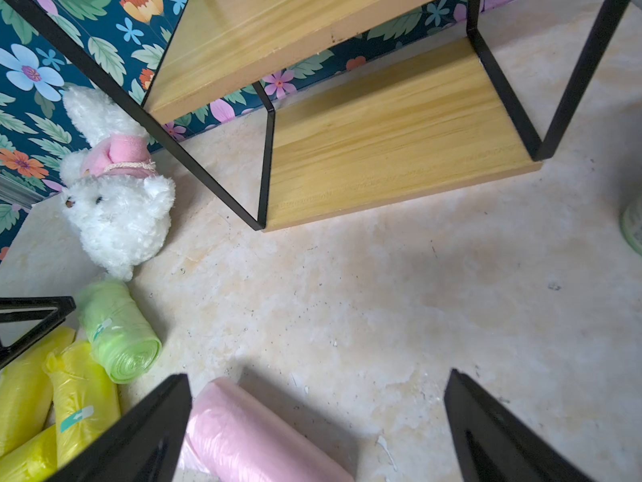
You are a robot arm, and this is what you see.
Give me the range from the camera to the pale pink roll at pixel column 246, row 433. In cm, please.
Depth: 20.0 cm.
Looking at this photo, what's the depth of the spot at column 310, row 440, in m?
Roughly 0.223 m.
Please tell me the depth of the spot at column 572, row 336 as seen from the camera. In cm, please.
19.5 cm from the camera.
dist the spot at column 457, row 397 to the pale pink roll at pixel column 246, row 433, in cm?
I get 17.5 cm.
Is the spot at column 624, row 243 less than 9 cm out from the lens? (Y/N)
N
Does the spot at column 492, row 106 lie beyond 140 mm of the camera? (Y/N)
Y
